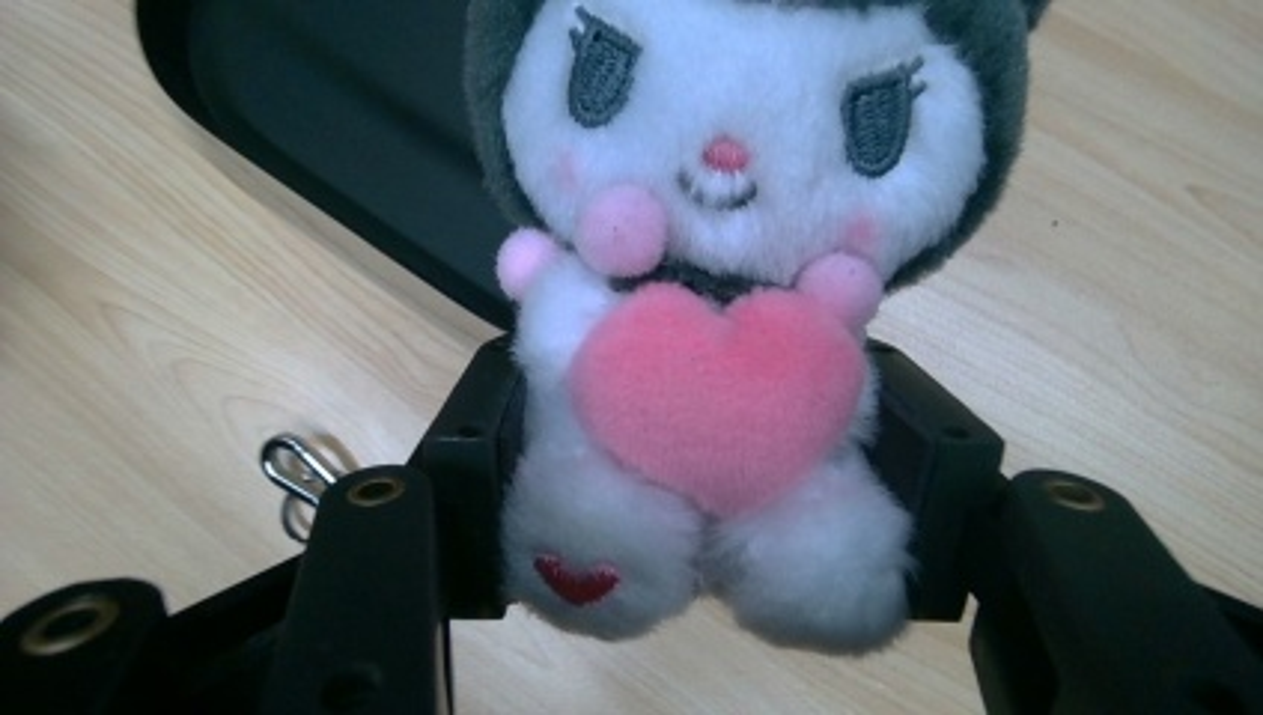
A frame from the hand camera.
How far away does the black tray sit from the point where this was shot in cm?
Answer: ~28.3 centimetres
